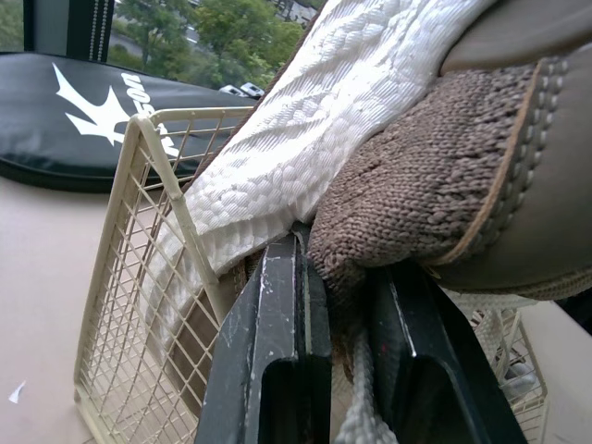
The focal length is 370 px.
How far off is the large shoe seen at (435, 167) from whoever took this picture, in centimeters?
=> about 6.1cm
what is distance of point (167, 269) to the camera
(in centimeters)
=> about 13.5cm
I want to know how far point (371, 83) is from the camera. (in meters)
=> about 0.083m
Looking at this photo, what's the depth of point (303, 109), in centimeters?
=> about 9.7cm
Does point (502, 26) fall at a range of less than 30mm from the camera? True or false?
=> false
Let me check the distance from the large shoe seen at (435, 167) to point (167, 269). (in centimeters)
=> about 10.6cm
